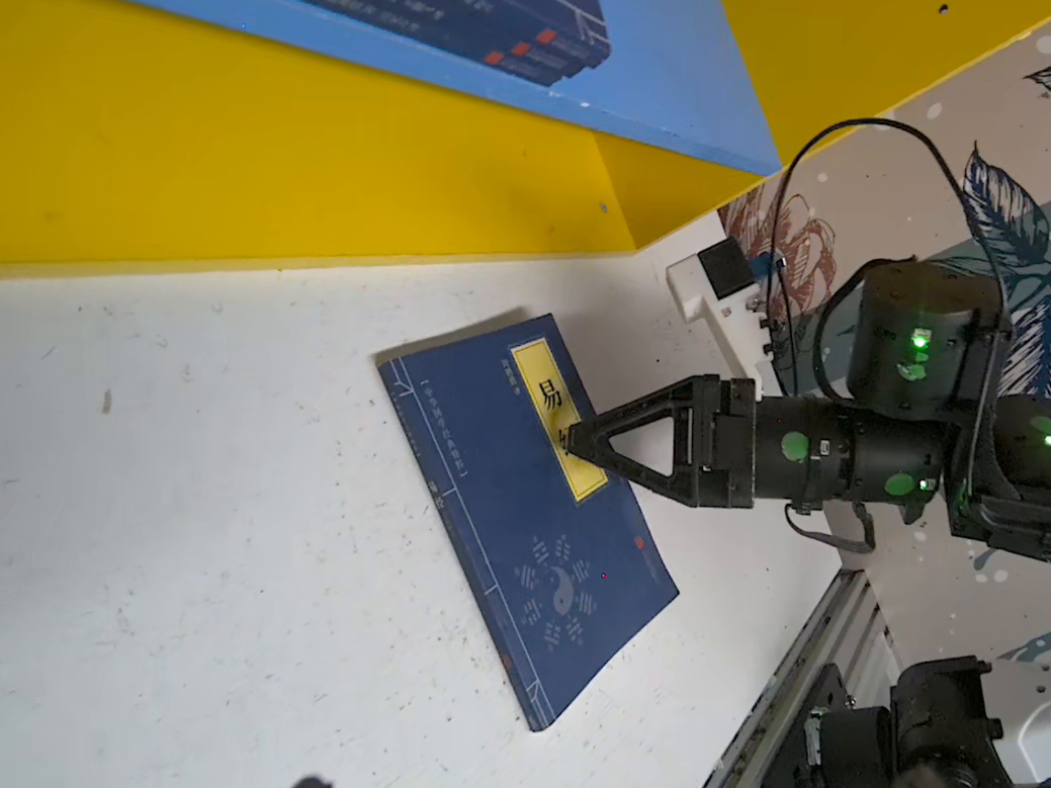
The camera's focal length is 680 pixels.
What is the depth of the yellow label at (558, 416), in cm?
39.9
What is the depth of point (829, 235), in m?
0.804
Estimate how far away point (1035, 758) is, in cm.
45.4
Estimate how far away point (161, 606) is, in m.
0.227
